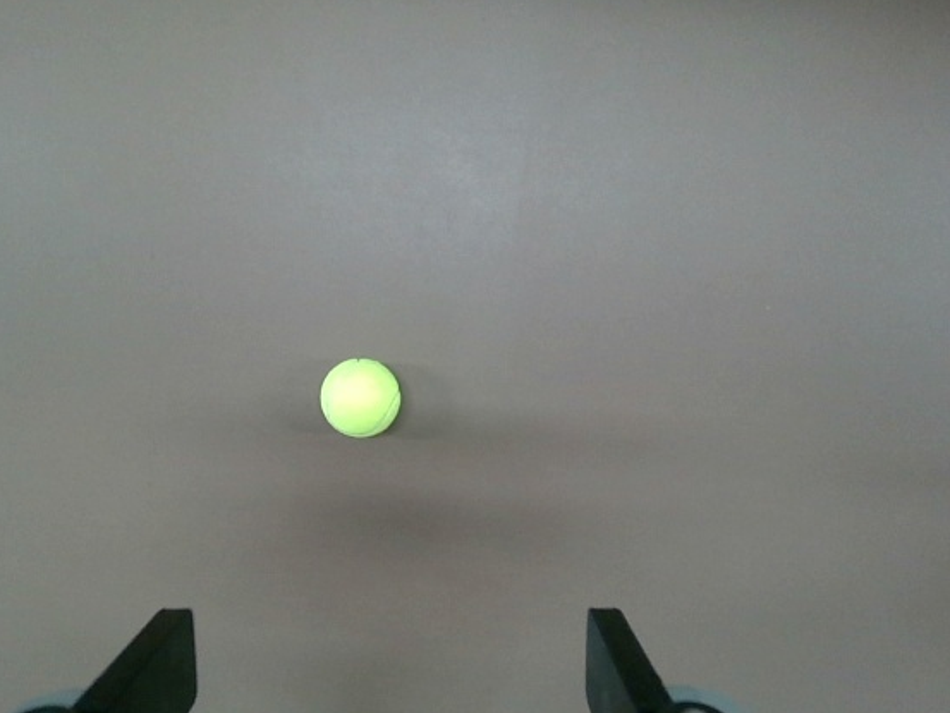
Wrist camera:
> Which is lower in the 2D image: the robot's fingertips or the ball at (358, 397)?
the robot's fingertips
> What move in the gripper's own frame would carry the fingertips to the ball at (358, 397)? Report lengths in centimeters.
5.2 to the left, then 0.6 up, then 37.1 forward
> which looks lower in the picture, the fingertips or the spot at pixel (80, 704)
the spot at pixel (80, 704)
